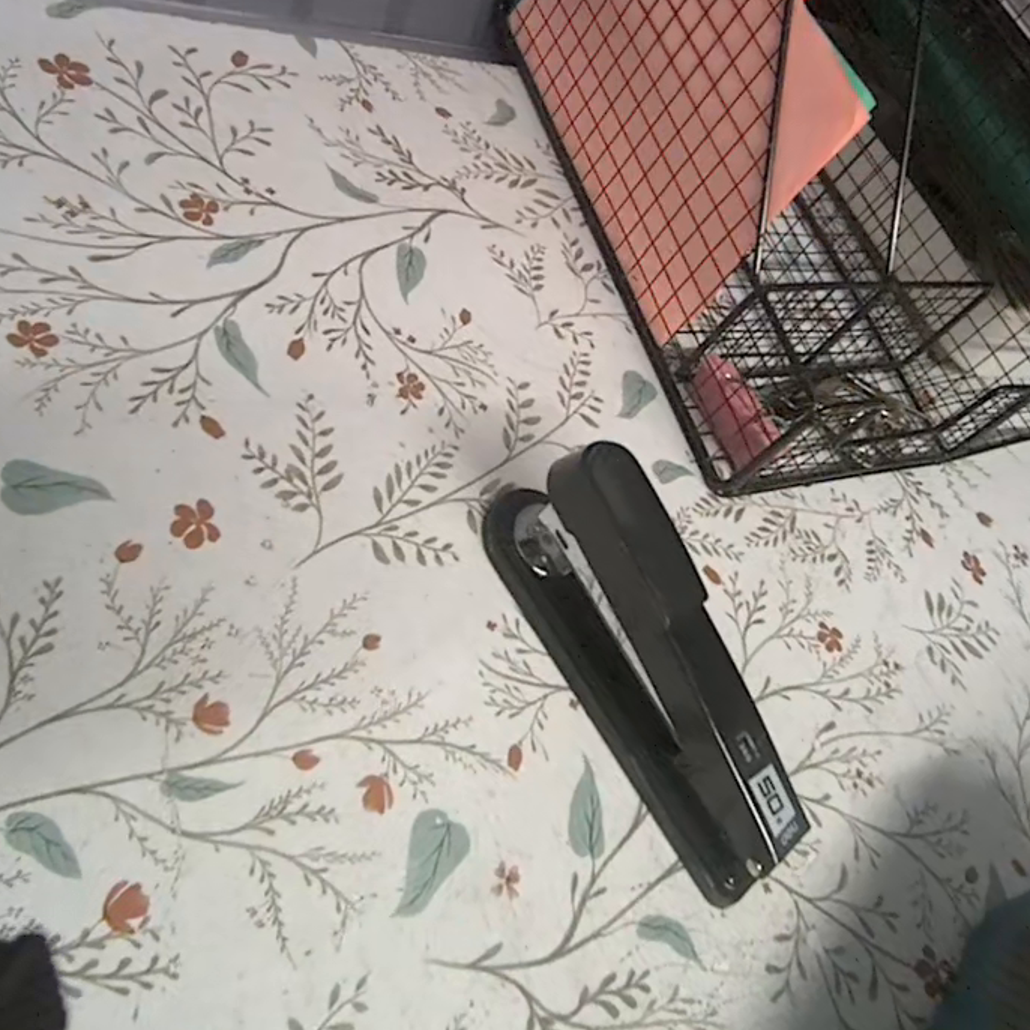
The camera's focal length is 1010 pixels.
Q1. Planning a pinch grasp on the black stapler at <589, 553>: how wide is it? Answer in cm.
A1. 5.6

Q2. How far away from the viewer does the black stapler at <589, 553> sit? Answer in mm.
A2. 353

